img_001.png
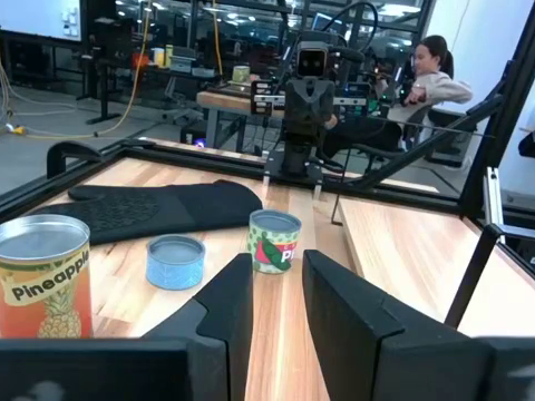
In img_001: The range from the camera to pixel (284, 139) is seventy-four centimetres.
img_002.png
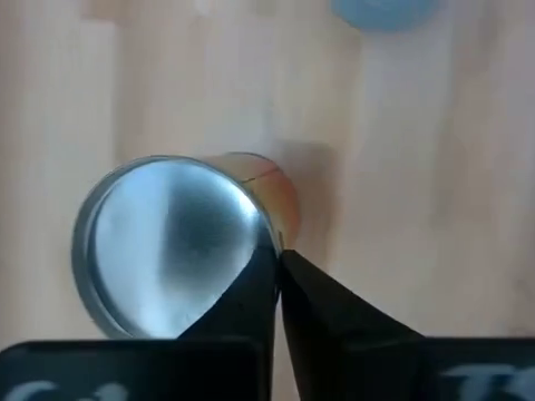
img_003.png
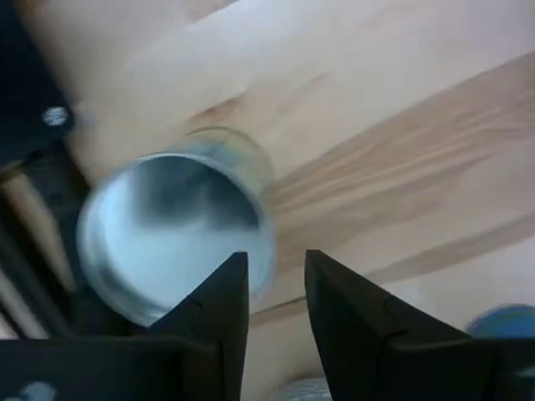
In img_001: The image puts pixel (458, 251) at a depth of sixty centimetres.
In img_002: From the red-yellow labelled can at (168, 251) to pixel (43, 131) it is fifteen centimetres.
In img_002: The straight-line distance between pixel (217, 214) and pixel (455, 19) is fifteen centimetres.
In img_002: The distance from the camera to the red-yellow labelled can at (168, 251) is twelve centimetres.
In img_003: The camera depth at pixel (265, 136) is twenty-one centimetres.
